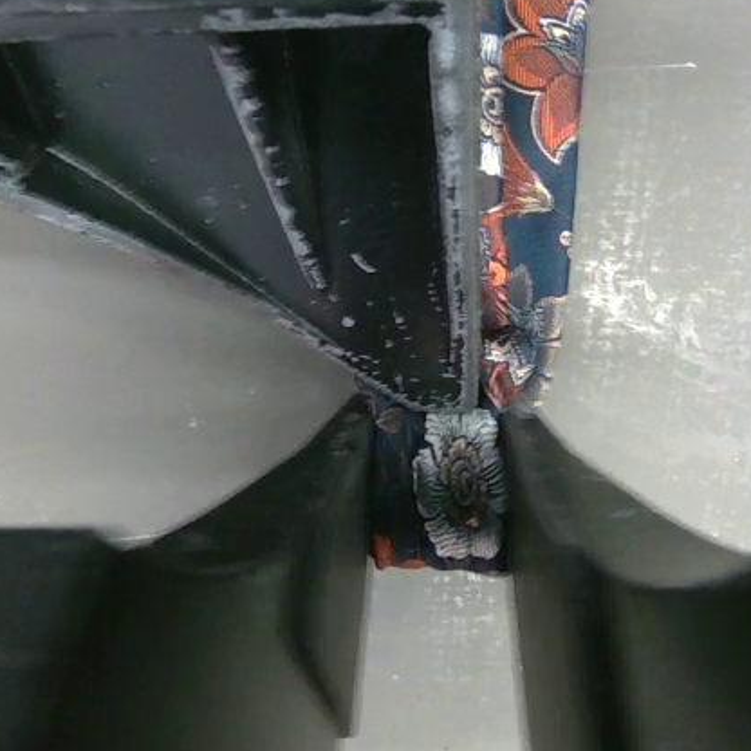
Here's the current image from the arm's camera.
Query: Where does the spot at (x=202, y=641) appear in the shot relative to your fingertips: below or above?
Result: Below.
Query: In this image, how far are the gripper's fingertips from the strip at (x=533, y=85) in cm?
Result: Roughly 6.8 centimetres.
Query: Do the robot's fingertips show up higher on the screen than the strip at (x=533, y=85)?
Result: No.
